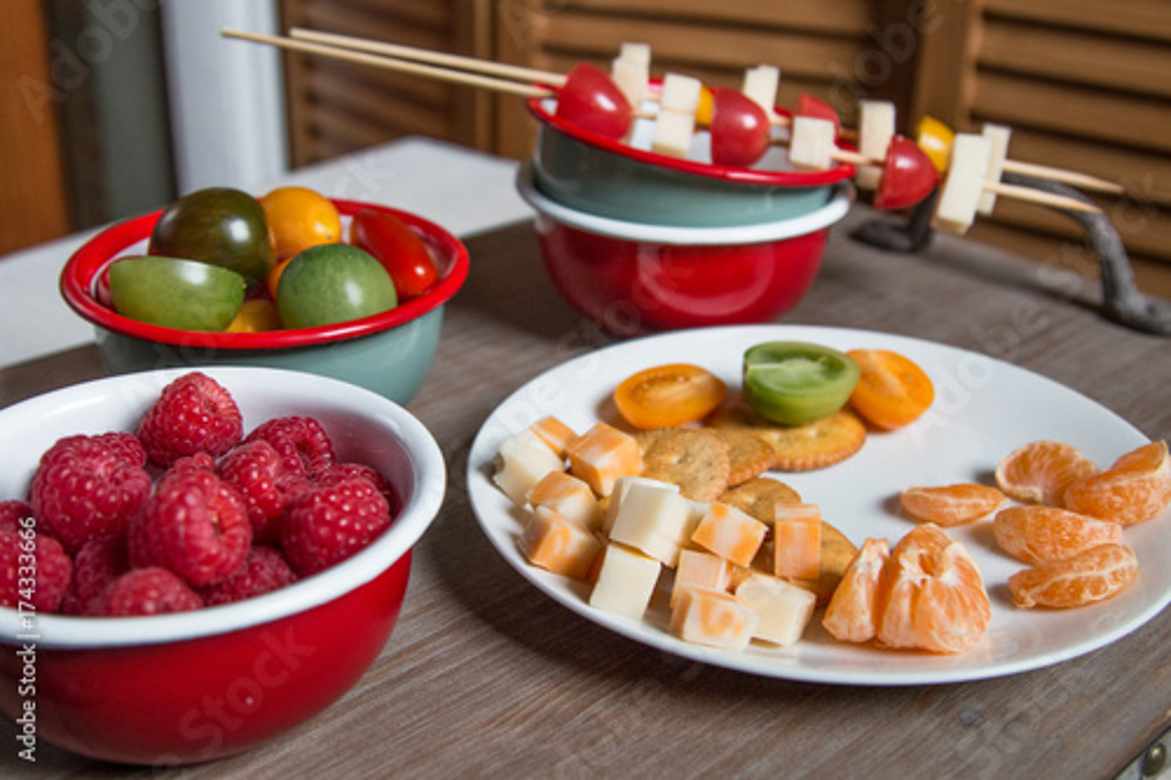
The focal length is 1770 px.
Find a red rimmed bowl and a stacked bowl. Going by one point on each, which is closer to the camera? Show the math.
Red rimmed bowl: at (305, 350), depth ≈ 48.5 cm
Stacked bowl: at (673, 228), depth ≈ 55.4 cm
Comparison: 48.5 < 55.4
Closer to the camera: red rimmed bowl
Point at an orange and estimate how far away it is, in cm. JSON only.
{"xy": [933, 596], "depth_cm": 42.7}
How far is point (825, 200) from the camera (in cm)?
58.3
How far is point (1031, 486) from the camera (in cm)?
50.1
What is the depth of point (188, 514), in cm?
38.3
